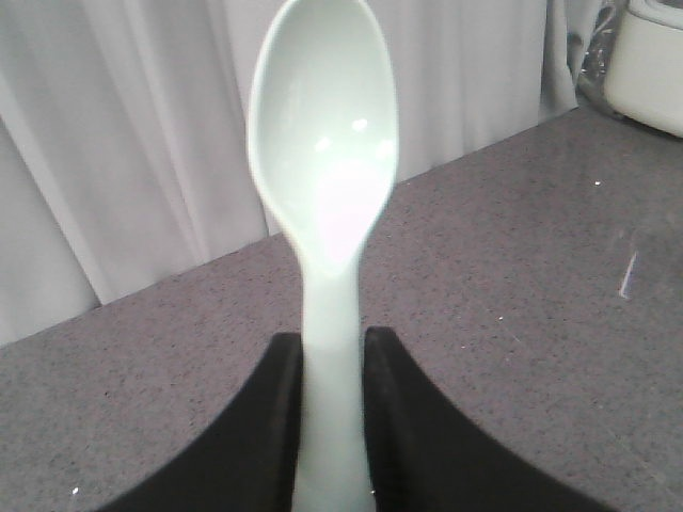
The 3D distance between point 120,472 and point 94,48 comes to 406 mm.
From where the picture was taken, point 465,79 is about 753 mm away.
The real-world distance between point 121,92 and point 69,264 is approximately 213 mm.
